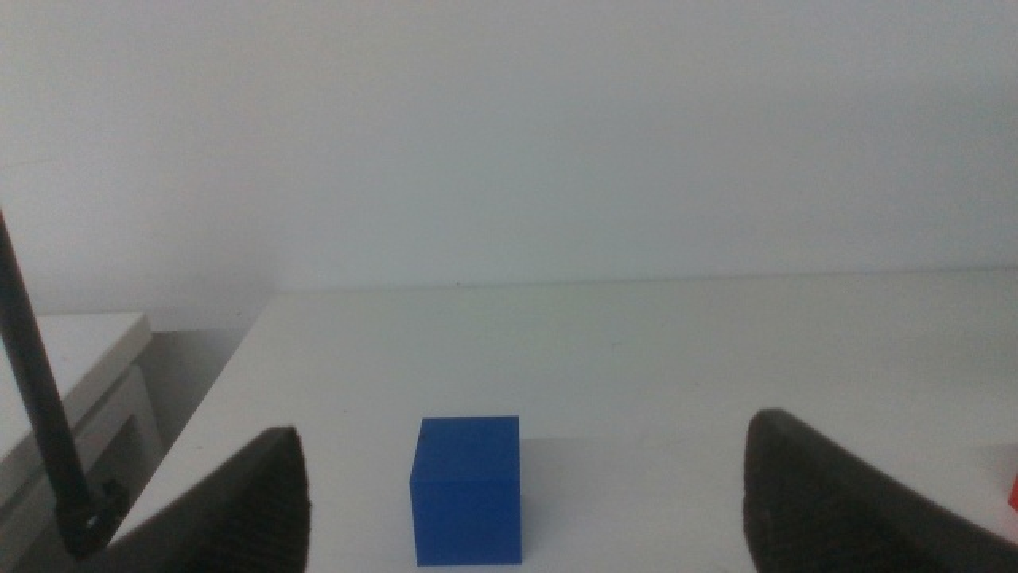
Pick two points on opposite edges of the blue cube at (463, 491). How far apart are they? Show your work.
True span: about 4.8 cm
Edges: (411, 492), (519, 490)
Apparent span = sqrt((519 - 411)^2 + (492 - 490)^2) = 108 px
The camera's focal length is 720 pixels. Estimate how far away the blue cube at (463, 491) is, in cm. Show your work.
Distance = focal length * true span / apparent span = 720 * 4.8 / 108 = 32.0 cm
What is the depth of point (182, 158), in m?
0.595
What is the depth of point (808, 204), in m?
0.627
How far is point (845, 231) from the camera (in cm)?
63.9
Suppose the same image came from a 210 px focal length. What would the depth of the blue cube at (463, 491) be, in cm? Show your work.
Distance = focal length * true span / apparent span = 210 * 4.8 / 108 = 9.3 cm
